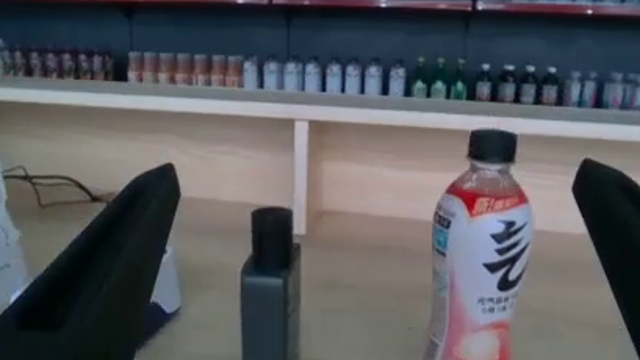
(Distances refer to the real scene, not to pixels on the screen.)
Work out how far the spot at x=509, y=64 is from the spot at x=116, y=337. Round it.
2.1 metres
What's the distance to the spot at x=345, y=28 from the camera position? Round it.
2.2 metres
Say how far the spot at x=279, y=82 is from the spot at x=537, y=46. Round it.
1.1 metres
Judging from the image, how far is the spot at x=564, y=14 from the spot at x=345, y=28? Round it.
0.9 metres
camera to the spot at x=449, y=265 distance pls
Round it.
0.3 metres
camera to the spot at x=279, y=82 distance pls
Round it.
2.2 metres
